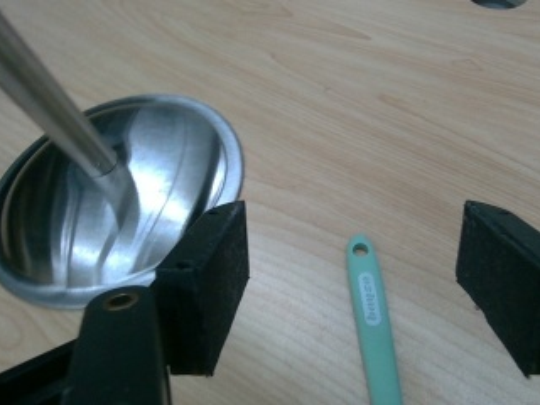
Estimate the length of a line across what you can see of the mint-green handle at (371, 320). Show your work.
Actual span ≈ 1.4 cm
Edge pixels: (357, 323), (389, 317)
Apparent span = √((389 - 357)² + (323 - 317)²) = 33 px
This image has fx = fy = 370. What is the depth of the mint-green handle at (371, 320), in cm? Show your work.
Depth = focal length · actual span / apparent span = 370 · 1.4 / 33 = 15.7 cm
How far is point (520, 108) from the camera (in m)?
0.229
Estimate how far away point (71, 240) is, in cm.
19.8
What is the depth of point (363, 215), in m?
0.196
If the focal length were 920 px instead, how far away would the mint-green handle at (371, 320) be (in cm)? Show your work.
Depth = focal length · actual span / apparent span = 920 · 1.4 / 33 = 39.0 cm
